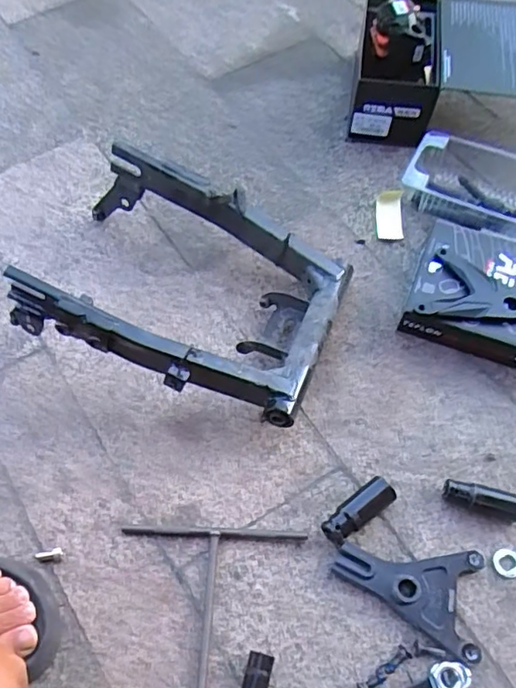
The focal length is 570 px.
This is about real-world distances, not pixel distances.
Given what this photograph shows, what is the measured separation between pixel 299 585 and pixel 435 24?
0.725 metres

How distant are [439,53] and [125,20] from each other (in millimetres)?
477

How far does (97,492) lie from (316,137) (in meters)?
0.558

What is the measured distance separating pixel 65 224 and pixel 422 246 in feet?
1.456

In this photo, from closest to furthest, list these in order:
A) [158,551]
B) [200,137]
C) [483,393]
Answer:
[158,551] < [483,393] < [200,137]

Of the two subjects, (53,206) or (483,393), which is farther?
(53,206)

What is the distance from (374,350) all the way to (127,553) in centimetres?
34.4

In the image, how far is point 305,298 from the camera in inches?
25.88

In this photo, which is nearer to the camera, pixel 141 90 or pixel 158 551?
pixel 158 551

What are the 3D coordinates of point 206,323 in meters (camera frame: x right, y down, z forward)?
(-0.061, -0.021, 0.659)

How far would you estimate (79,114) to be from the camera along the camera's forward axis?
0.810 metres

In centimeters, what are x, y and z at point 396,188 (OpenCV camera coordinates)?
(17.4, -19.4, 75.5)

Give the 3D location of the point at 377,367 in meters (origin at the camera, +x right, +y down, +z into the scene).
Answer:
(0.132, 0.028, 0.635)

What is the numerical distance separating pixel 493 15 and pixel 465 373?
0.489 meters

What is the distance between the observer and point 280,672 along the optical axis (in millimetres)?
475

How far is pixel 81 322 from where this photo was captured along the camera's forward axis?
0.529m

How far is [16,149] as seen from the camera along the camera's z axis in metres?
0.786

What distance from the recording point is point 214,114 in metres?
0.830

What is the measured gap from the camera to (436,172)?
0.753m

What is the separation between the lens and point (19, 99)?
2.717ft

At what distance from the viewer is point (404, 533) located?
1.774 ft

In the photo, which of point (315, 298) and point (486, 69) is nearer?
point (315, 298)

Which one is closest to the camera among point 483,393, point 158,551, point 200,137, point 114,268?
point 158,551
